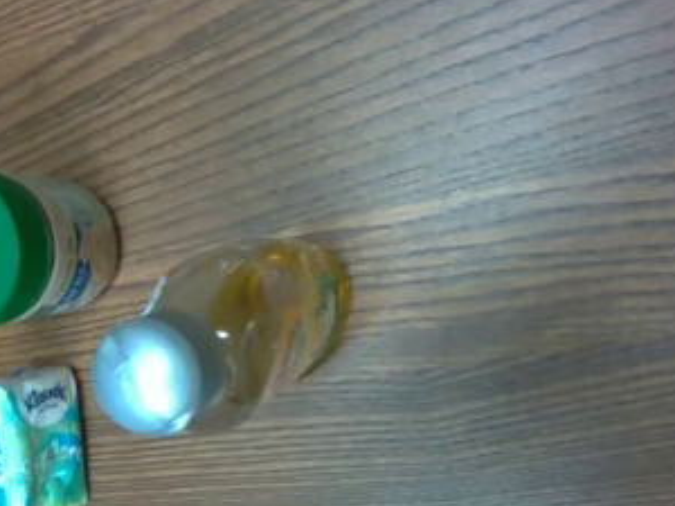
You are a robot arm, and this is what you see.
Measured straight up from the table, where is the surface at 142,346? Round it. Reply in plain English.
It's 6in up.
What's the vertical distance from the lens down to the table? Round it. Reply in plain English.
The camera is at 13in.
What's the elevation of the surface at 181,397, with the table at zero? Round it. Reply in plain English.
Its height is 6in.
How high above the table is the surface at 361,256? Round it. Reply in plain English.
Its height is 0in.
